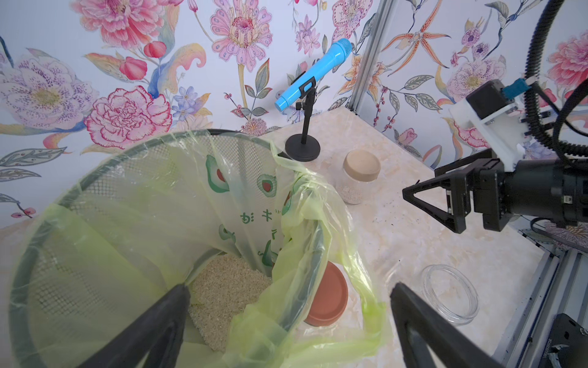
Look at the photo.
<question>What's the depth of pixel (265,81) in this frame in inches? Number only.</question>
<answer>22.8</answer>
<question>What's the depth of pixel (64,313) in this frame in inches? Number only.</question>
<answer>6.2</answer>
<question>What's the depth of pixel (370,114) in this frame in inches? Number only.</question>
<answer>33.7</answer>
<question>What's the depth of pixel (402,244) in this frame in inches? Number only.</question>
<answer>19.0</answer>
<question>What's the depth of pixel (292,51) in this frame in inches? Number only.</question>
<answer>22.5</answer>
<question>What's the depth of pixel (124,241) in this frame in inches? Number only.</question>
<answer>8.8</answer>
